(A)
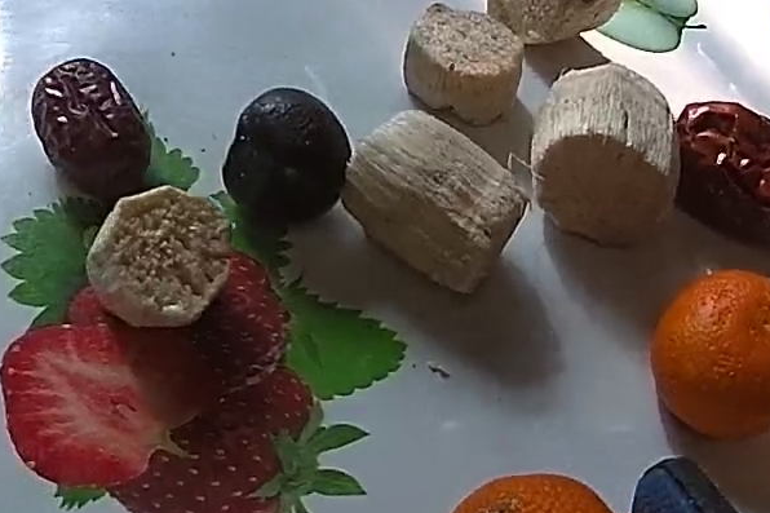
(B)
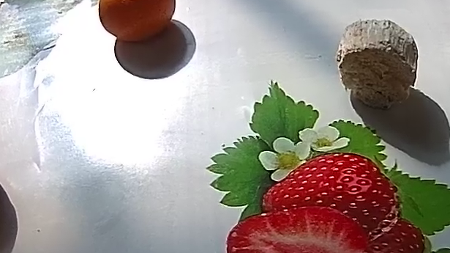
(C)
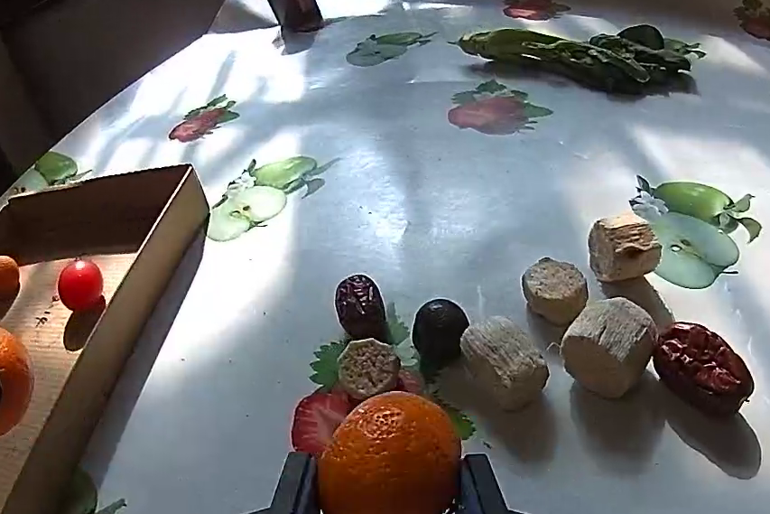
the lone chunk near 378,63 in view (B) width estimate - 1.1 inches
